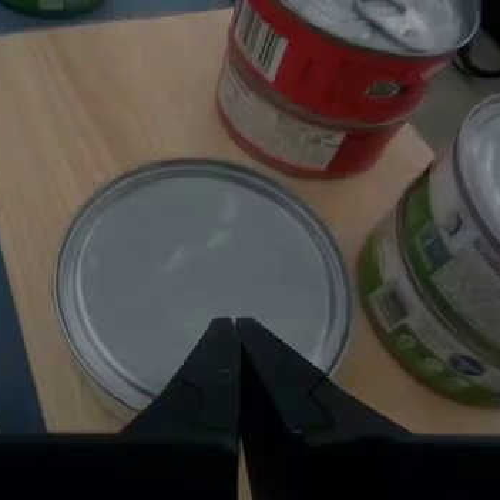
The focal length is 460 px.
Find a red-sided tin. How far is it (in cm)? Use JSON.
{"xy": [349, 56], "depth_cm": 14.8}
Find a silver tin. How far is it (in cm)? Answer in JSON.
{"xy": [198, 247], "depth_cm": 14.1}
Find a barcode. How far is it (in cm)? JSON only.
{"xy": [261, 43], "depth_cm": 16.2}
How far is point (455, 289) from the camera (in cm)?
12.7
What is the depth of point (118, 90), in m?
0.21
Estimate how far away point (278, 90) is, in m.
0.17
